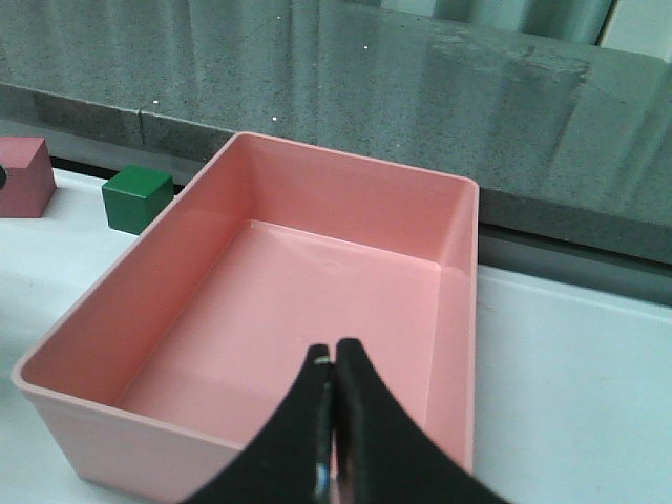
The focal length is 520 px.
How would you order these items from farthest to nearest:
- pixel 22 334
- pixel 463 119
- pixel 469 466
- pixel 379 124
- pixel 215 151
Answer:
pixel 463 119 → pixel 379 124 → pixel 215 151 → pixel 22 334 → pixel 469 466

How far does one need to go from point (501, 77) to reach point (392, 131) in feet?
0.94

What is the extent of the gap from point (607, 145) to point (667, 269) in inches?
6.83

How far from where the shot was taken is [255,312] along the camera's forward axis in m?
0.46

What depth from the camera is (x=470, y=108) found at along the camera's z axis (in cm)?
65.8

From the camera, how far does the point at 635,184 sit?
545 millimetres

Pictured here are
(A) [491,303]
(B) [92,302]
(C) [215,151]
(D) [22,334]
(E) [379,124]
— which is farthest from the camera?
(E) [379,124]

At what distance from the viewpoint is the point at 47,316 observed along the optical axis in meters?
0.43

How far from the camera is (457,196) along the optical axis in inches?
19.58

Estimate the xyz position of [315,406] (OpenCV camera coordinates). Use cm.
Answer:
(-0.3, 2.7, 8.5)

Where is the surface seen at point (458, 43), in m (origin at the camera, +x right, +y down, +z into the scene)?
(0.211, -0.329, 0.873)

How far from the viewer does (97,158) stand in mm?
588

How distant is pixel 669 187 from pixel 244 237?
0.45 meters

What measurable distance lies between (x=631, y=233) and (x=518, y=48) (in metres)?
0.51

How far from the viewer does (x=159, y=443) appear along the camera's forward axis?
0.27m

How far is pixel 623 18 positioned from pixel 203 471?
1054mm

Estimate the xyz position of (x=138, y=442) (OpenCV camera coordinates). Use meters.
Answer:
(-0.102, 0.107, 0.274)

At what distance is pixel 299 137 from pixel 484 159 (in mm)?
198

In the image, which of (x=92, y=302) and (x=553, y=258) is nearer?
(x=92, y=302)

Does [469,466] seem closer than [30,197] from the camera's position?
Yes

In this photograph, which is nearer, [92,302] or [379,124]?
[92,302]

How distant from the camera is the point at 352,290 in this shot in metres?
0.49

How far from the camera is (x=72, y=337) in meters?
0.31
